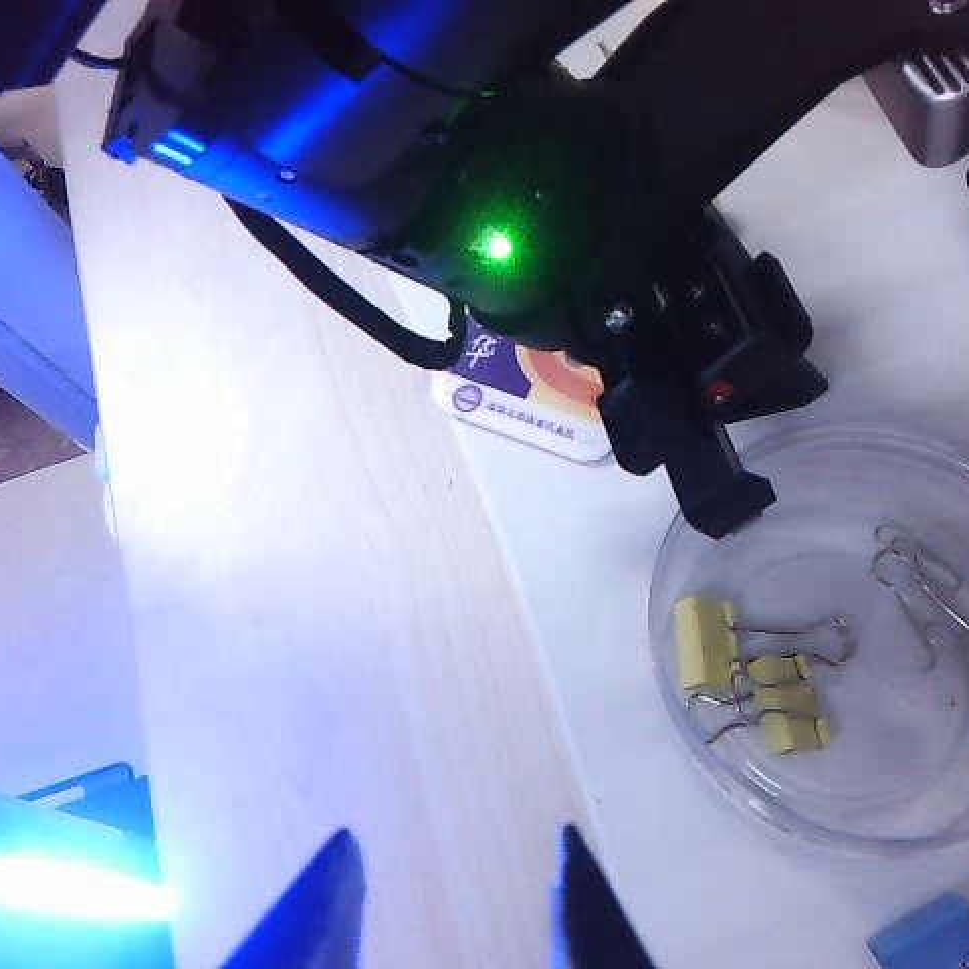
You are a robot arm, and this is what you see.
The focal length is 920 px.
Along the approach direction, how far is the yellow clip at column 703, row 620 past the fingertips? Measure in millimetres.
144mm

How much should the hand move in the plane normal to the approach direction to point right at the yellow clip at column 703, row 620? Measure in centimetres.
right by 5.0cm; down by 9.1cm

